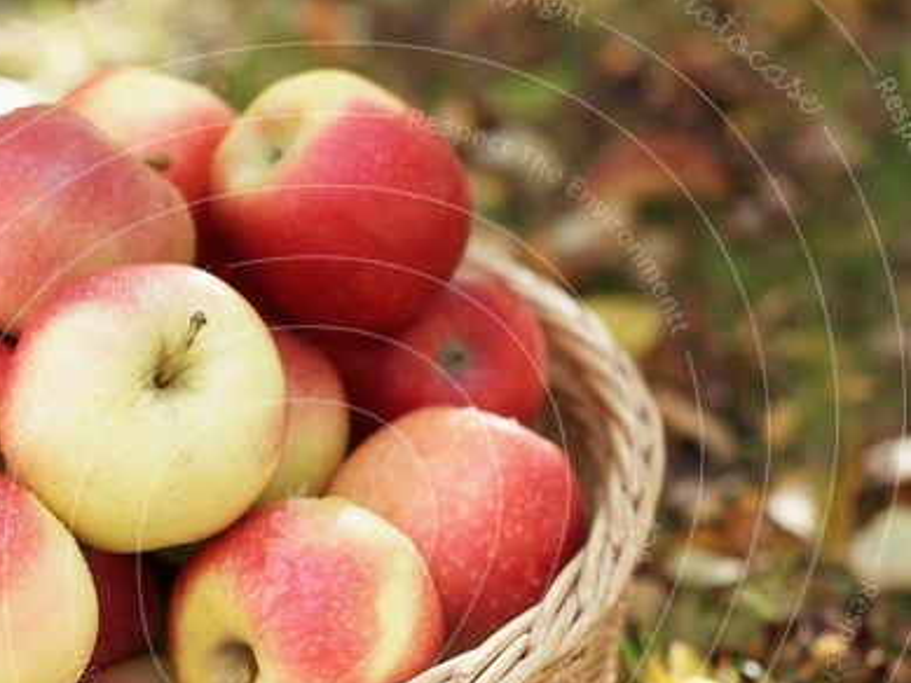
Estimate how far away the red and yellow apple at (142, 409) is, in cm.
129.5
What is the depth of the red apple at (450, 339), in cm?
139.6
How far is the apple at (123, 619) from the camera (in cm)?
133.6
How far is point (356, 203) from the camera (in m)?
1.371
